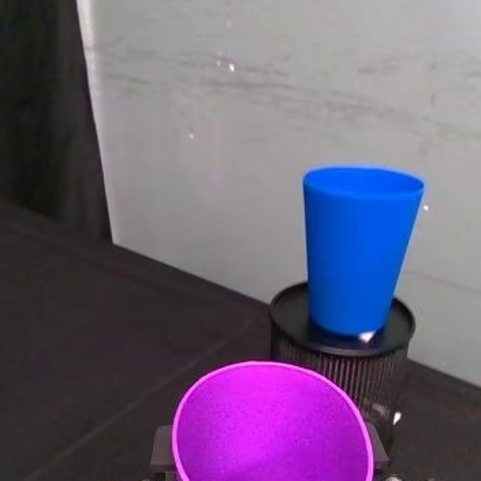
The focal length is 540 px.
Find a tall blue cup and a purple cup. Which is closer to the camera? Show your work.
Tall blue cup: at (361, 209), depth ≈ 26.0 cm
Purple cup: at (271, 442), depth ≈ 17.1 cm
Comparison: 17.1 < 26.0
Closer: purple cup
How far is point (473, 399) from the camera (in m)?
0.400
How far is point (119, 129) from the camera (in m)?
1.019
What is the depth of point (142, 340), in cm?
46.4
